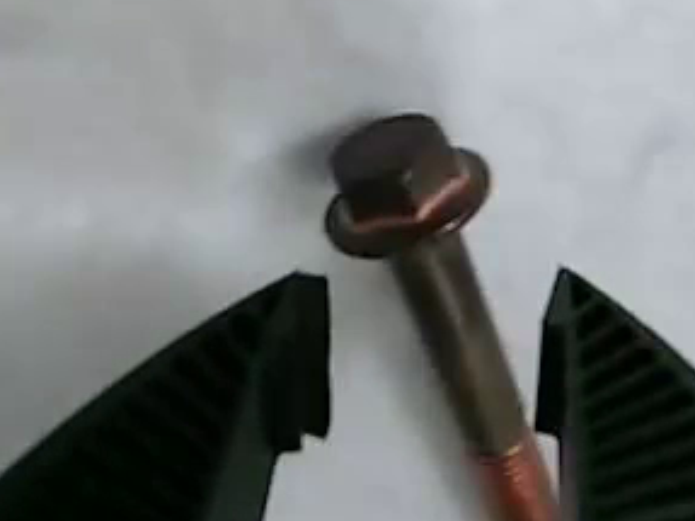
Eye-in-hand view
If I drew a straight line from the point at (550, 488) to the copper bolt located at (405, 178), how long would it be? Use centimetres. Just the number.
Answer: 5.9
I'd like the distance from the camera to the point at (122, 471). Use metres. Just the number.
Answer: 0.101
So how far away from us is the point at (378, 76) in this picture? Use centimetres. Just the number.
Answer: 13.9
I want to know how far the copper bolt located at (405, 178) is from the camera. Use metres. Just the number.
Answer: 0.129
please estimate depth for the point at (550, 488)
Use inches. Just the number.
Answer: 6.4
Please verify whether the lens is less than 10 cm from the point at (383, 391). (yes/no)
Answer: no
